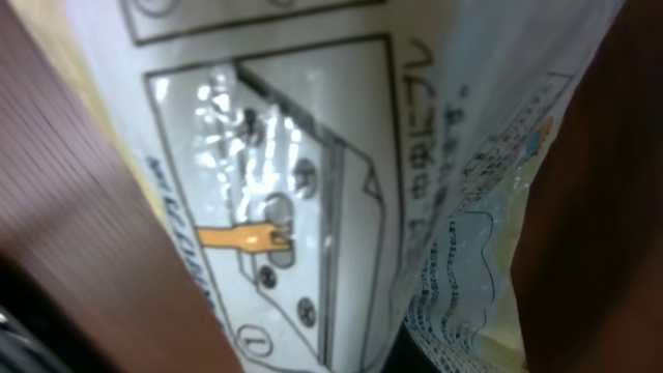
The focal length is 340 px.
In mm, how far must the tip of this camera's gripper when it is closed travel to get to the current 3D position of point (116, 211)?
201

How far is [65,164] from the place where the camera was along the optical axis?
0.217 meters

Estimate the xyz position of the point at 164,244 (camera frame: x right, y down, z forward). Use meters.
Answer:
(-0.119, 0.043, 0.243)

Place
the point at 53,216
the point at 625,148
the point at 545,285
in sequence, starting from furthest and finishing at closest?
1. the point at 545,285
2. the point at 625,148
3. the point at 53,216

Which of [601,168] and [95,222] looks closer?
[95,222]

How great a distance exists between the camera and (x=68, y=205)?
0.226 m

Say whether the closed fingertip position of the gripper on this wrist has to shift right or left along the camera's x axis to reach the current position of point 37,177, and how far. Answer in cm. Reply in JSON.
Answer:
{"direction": "left", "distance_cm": 19.0}

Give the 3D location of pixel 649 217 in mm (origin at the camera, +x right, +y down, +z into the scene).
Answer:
(267, 27, 278)

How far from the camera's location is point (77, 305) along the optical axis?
251 mm

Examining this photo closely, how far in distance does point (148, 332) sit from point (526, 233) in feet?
1.031

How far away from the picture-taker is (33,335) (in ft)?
0.831

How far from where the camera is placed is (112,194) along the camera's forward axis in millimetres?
227

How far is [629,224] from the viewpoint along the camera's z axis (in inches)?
10.96

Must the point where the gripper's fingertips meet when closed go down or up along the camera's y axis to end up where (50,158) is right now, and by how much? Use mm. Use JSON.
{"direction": "up", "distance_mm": 52}

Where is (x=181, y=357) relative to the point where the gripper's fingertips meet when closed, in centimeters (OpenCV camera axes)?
(-12.2, 10.9, 18.3)

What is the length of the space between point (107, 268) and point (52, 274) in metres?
0.038

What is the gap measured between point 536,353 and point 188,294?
317 millimetres

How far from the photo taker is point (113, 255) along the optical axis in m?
0.241

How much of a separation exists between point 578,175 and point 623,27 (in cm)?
10.5

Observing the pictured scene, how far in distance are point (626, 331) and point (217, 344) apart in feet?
1.226

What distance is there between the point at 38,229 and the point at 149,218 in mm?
74

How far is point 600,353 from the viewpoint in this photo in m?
0.320

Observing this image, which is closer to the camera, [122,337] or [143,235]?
[143,235]

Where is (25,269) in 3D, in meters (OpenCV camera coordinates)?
(-0.216, 0.060, 0.237)

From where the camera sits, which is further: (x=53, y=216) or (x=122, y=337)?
(x=122, y=337)

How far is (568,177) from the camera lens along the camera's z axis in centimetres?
25.9

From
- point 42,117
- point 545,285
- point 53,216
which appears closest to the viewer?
point 42,117
